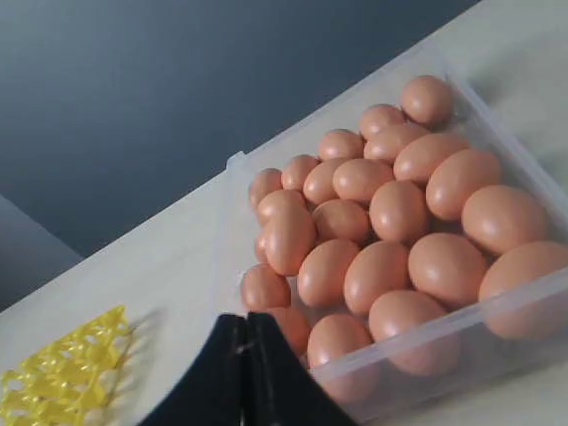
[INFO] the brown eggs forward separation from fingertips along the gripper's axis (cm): 22.4
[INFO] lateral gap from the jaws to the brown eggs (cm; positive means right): +11.0
